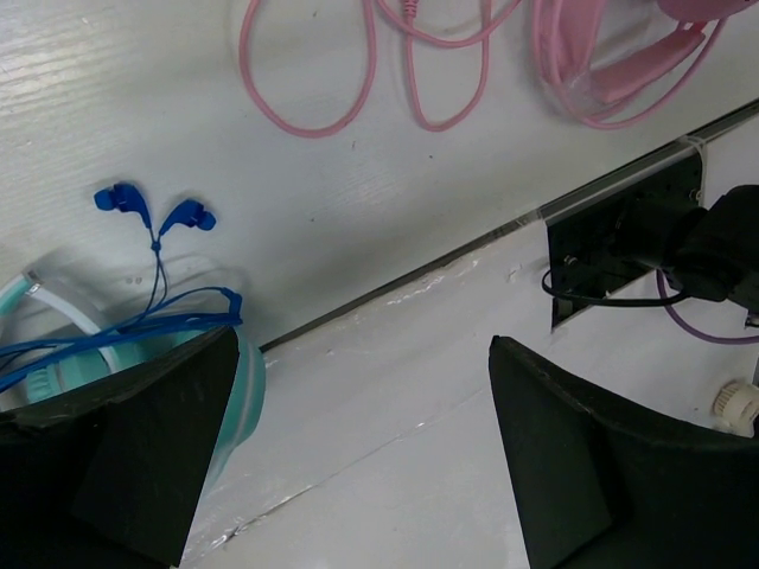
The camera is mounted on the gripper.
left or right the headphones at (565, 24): right
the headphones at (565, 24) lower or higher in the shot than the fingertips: higher
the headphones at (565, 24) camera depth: 320mm
